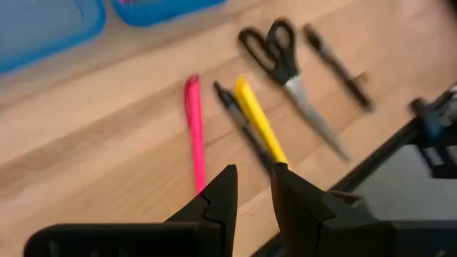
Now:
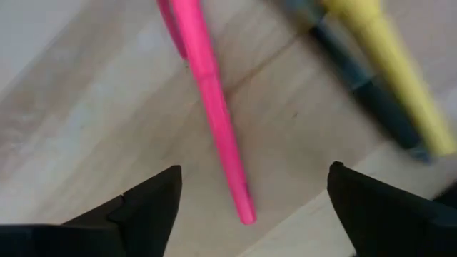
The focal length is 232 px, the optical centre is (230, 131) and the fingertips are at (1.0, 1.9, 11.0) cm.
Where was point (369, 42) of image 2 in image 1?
[265, 137]
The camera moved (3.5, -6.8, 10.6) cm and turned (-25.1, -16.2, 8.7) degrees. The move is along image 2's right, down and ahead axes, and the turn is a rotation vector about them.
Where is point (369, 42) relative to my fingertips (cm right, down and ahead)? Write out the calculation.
Match in image 1: (265, 137)
Lens distortion: small
With the camera's turn undone = (265, 137) rotated by (25.1, 16.2, -8.7) degrees = (337, 12)
Disparity in x = 337 - 369 = -32 px
Pixels from centre = 337 - 230 = 107 px
Depth = (focal length * move right - pixels from centre * move ahead) / disparity = (232 * 3.5 - 107 * 10.6) / (-32) = (812 - 1134.2) / (-32) = -322.2 / (-32) = 10.1 cm
Right of the camera = (x - centre x) * depth / focal length = (369 - 230) * 10.1 / 232 = 6.1 cm
Down from the camera = (y - centre y) * depth / focal length = (42 - 131) * 10.1 / 232 = -3.9 cm
From the fingertips = (right, down, depth) - fingertips = (6.1, -3.9, 10.1) - (1.0, 1.9, 11.0) = (5.1, -5.8, -0.9) cm
If I closed now, would that point be between the fingertips? no
